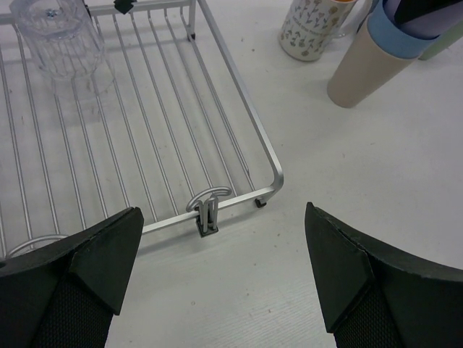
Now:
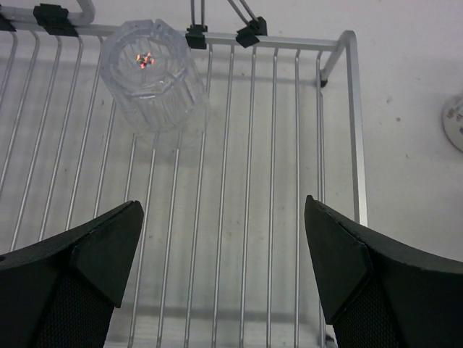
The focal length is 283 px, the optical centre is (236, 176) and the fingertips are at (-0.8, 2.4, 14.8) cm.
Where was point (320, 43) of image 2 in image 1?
[179, 1]
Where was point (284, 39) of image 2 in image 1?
[151, 2]
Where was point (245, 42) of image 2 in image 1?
[123, 8]
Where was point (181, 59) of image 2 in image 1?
[80, 6]
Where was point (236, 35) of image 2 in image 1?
[114, 4]
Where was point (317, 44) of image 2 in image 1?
[176, 1]
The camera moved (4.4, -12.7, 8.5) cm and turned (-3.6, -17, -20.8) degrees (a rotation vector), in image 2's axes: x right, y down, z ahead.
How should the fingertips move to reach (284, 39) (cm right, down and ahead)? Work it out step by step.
Match in image 1: (151, 2)
Lens distortion: small
With the camera's turn undone = (151, 2) rotated by (3.6, 17, 20.8) degrees = (306, -26)
Parallax in y = -26 - 39 = -65 px
Pixels from centre = -26 - 176 = -202 px
Depth = (focal length * move down - pixels from centre * move ahead) / parallax = (283 * (-12.7) - (-202) * 8.5) / (-65) = (-3594.1 - (-1717)) / (-65) = -1877.1 / (-65) = 28.9 cm
Right of the camera = (x - centre x) * depth / focal length = (284 - 236) * 28.9 / 283 = 4.9 cm
Down from the camera = (y - centre y) * depth / focal length = (39 - 176) * 28.9 / 283 = -14.0 cm
Offset = (right, down, depth) - fingertips = (4.9, -14.0, 28.9) - (-0.8, 2.4, 14.8) = (5.7, -16.4, 14.1) cm
Between the fingers? no
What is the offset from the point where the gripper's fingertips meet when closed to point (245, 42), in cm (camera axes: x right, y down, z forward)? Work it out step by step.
Match in image 1: (123, 8)
Lens distortion: small
With the camera's turn undone = (123, 8) rotated by (3.6, 17, 20.8) degrees = (277, -24)
Parallax in y = -24 - 42 = -66 px
Pixels from centre = -24 - 176 = -200 px
Depth = (focal length * move down - pixels from centre * move ahead) / parallax = (283 * (-12.7) - (-200) * 8.5) / (-66) = (-3594.1 - (-1700)) / (-66) = -1894.1 / (-66) = 28.7 cm
Right of the camera = (x - centre x) * depth / focal length = (245 - 236) * 28.7 / 283 = 0.9 cm
Down from the camera = (y - centre y) * depth / focal length = (42 - 176) * 28.7 / 283 = -13.6 cm
Offset = (right, down, depth) - fingertips = (0.9, -13.6, 28.7) - (-0.8, 2.4, 14.8) = (1.7, -16.0, 13.9) cm
Between the fingers? no
